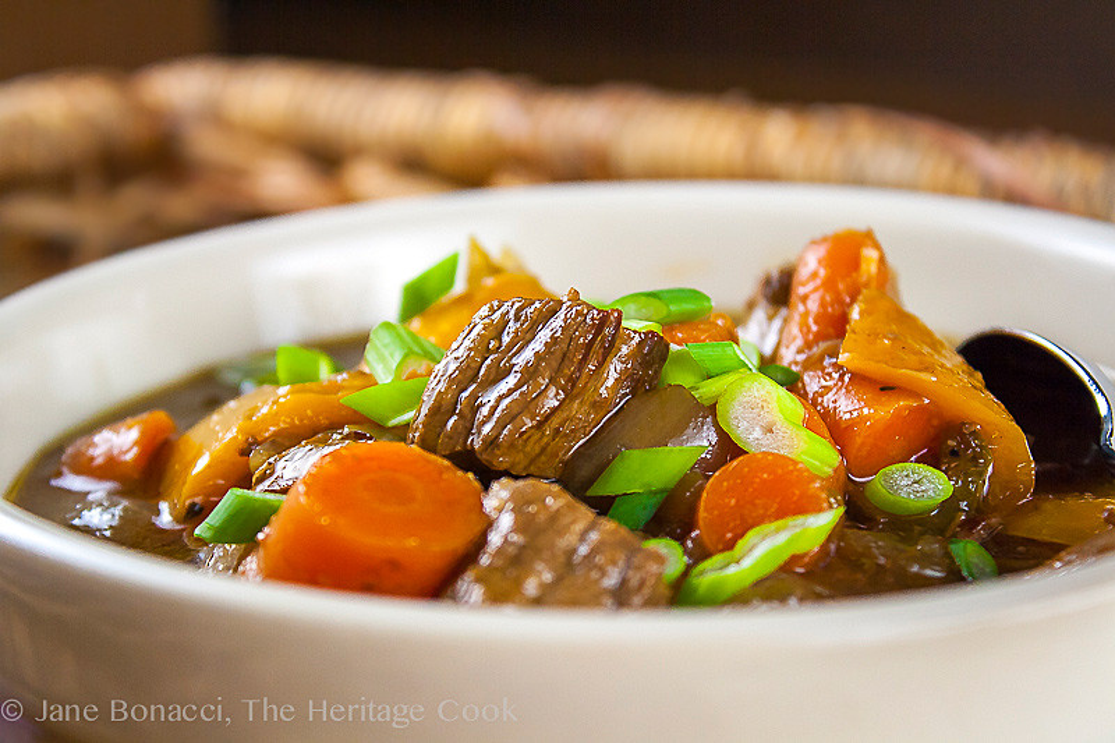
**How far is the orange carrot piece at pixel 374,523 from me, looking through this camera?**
Roughly 19.3 cm.

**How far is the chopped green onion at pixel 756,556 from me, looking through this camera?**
Roughly 19.2 cm.

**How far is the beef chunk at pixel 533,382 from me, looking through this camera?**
Roughly 21.7 cm.

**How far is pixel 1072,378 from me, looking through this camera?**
Roughly 24.9 cm.

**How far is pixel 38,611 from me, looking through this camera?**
Roughly 17.9 cm.

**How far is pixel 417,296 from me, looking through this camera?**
Roughly 27.5 cm.

